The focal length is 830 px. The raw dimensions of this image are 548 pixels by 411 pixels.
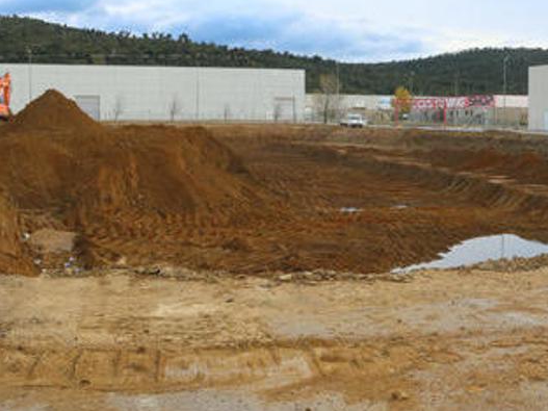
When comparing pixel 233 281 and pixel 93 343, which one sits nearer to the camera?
pixel 93 343

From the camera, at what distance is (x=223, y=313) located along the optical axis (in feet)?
31.4

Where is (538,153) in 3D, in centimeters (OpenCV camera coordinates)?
(1279, -252, 3970)

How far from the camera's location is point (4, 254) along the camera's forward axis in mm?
15665

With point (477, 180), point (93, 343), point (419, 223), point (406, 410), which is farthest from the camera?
point (477, 180)

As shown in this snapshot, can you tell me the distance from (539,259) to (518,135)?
116 ft

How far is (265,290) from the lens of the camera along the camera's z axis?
36.0 feet

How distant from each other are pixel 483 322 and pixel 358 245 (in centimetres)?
1076

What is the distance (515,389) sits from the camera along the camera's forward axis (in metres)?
6.82

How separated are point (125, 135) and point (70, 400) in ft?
75.3

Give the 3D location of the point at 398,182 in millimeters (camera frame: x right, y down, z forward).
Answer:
(5803, -1063, 38497)

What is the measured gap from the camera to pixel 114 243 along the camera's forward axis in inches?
765

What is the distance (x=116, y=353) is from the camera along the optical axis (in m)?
7.81

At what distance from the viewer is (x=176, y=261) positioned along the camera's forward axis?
1738 centimetres

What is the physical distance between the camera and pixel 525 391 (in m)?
6.77

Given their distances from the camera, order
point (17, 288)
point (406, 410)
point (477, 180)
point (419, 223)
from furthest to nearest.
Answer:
point (477, 180), point (419, 223), point (17, 288), point (406, 410)

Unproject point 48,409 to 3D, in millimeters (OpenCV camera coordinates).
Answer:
(-1682, 1523, 6355)

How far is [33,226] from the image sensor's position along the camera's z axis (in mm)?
21895

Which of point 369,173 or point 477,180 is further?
point 369,173

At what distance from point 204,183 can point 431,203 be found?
8976 millimetres

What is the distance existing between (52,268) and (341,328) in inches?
376

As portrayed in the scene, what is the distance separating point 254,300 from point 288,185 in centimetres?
2403

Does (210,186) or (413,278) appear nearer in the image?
(413,278)
